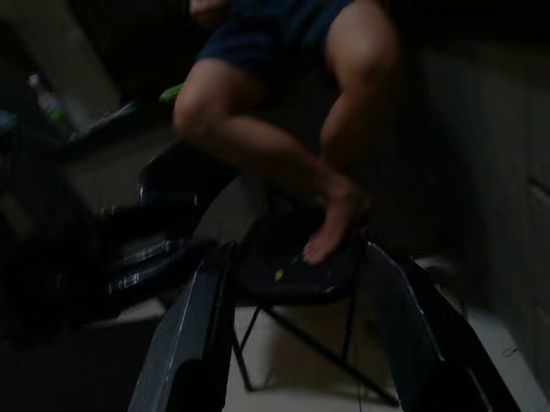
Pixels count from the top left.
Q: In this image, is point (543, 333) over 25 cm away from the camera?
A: yes
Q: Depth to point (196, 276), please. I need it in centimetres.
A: 8.7 cm
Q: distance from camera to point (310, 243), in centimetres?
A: 89.1 cm
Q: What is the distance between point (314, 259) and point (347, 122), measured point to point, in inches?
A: 13.3 in
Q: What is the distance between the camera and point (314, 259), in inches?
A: 33.5 in
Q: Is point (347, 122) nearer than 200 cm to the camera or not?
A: yes
